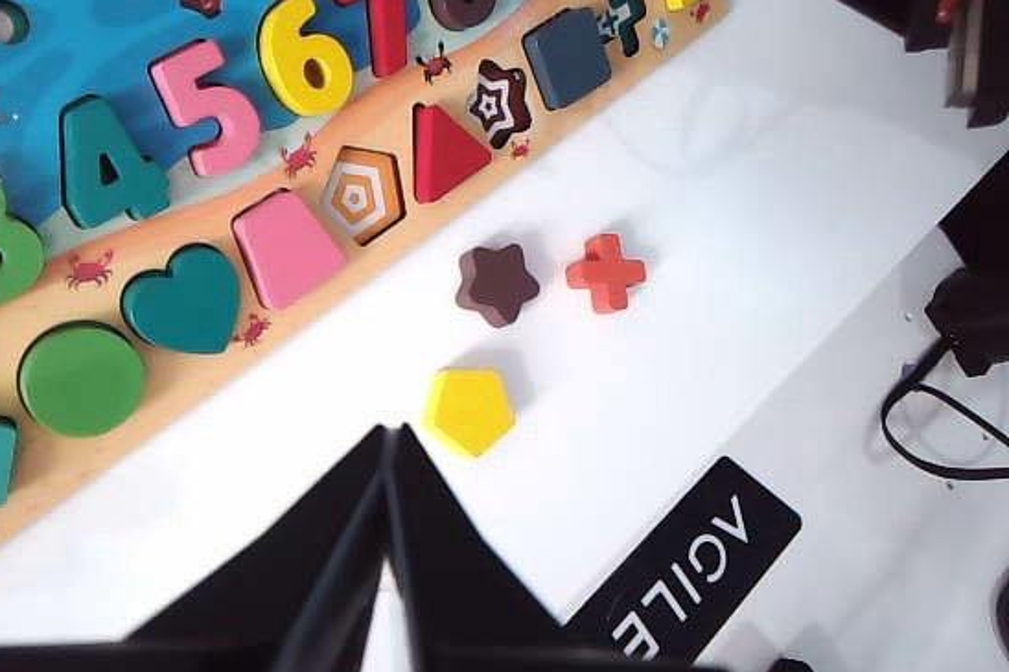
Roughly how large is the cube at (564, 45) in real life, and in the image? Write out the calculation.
Physical span ≈ 3.5 cm
Edges: (554, 17), (583, 97)
Span in the image = √((583 - 554)² + (97 - 17)²) = 85 px
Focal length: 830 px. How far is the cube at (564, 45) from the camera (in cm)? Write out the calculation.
Distance from the camera = focal length · physical span / span in the image = 830 · 3.5 / 85 = 34.2 cm
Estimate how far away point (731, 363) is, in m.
0.400
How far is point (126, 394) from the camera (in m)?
0.262
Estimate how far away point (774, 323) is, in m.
0.415
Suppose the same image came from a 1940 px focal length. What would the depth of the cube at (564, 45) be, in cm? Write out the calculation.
Distance from the camera = focal length · physical span / span in the image = 1940 · 3.5 / 85 = 79.9 cm
